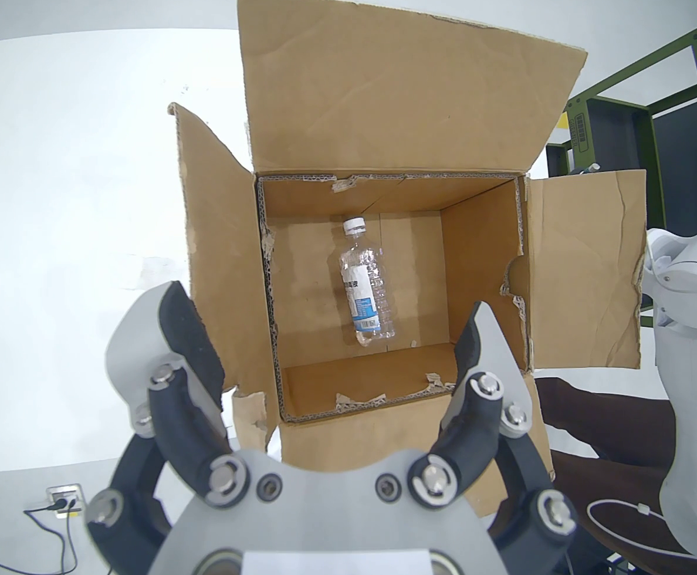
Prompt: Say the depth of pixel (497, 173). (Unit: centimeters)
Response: 32 cm

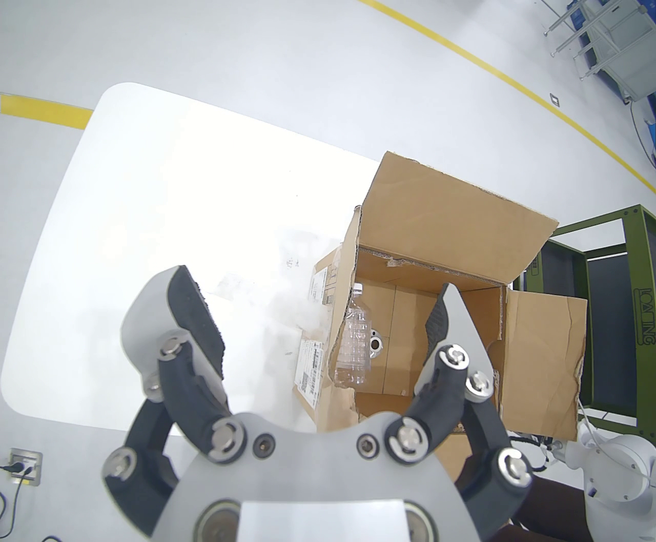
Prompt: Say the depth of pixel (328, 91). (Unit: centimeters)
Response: 129 cm

